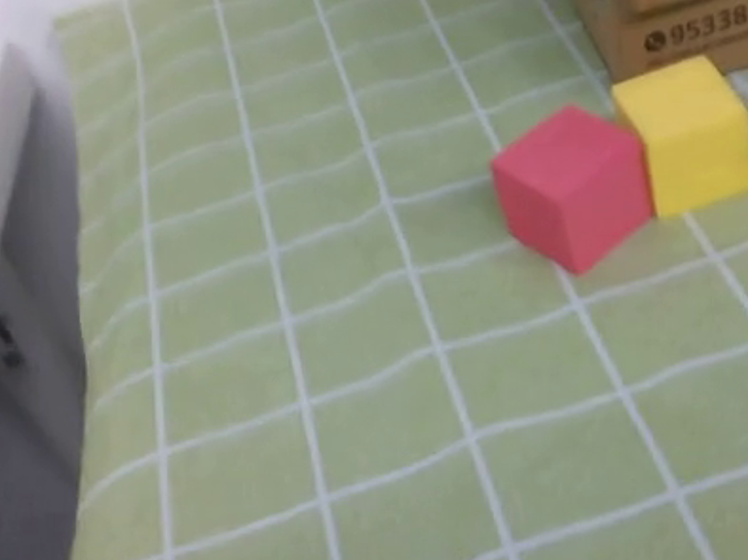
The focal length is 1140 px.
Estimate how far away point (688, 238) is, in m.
0.388
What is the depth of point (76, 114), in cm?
57.2
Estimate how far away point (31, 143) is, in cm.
66.0
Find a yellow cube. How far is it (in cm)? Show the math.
Position in the image: (682, 107)
Edges: (666, 66), (713, 201)
Span in pixels = sqrt((713 - 666)^2 + (201 - 66)^2) = 143 px
Physical span: about 4.9 cm
Depth = focal length * physical span / span in pixels = 1140 * 4.9 / 143 = 39.1 cm
